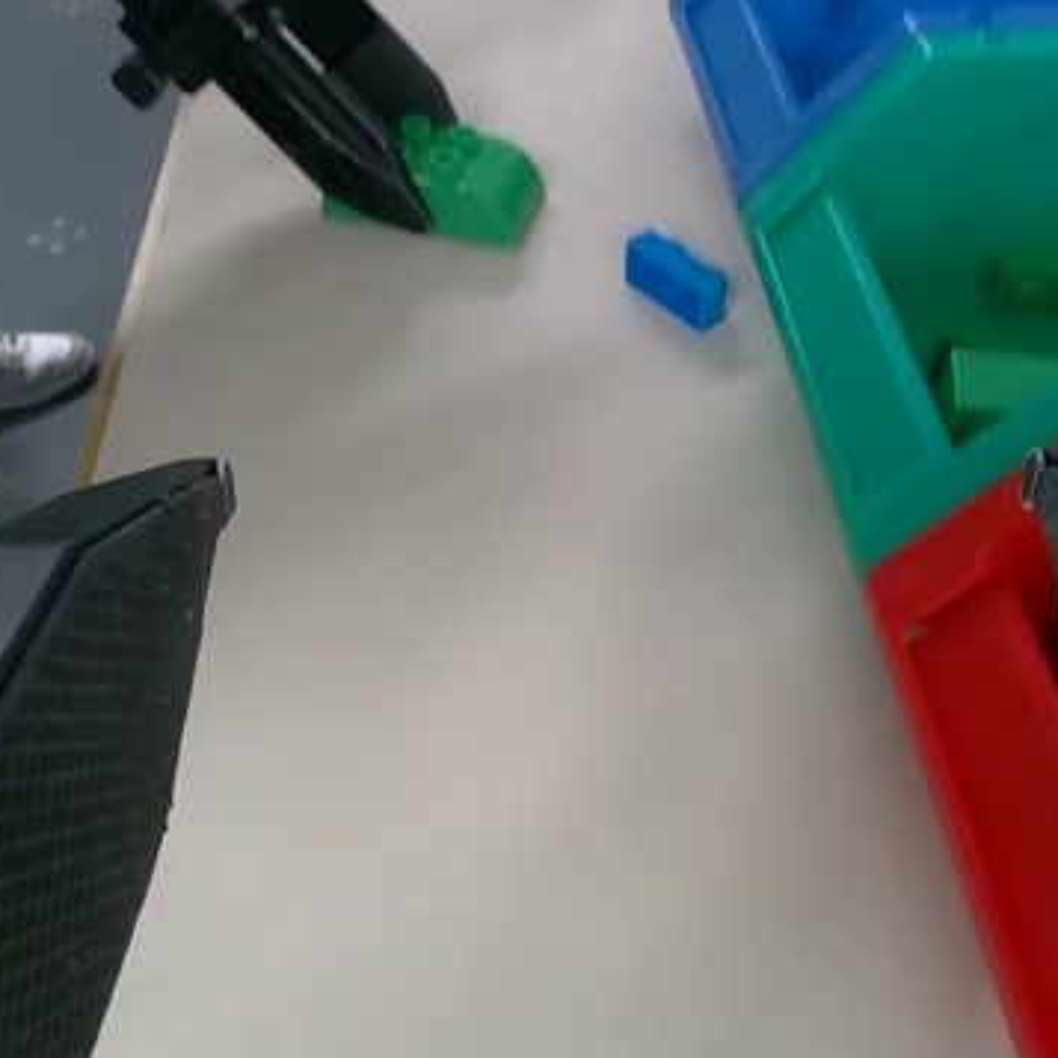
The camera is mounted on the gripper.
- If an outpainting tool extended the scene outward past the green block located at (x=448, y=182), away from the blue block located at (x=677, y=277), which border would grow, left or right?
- Left
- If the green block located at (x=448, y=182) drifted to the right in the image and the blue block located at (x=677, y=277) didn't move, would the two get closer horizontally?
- Yes
